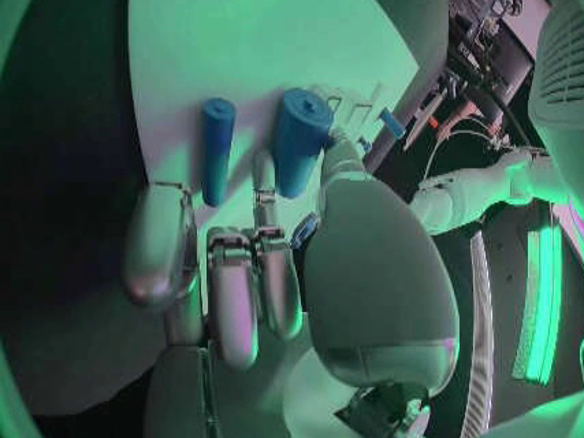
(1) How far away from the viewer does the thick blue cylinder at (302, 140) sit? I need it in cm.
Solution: 11.2
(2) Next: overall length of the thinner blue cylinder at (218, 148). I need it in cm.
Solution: 5.0
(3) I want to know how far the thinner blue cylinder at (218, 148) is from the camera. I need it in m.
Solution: 0.077
